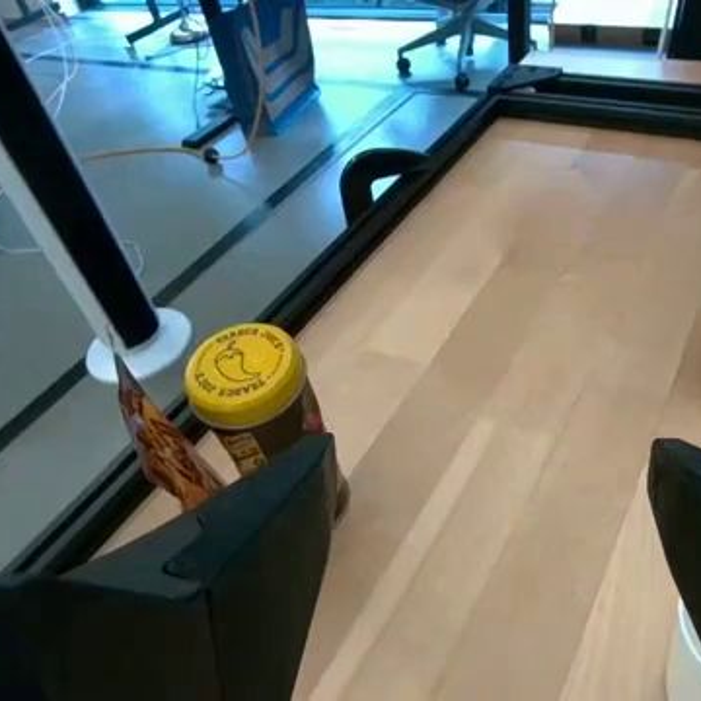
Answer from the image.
Prompt: How far am I from the yellow-lidded jar at pixel (248,386), measured at the fingertips?
[a] 163 millimetres [b] 67 millimetres [c] 104 millimetres
Response: a

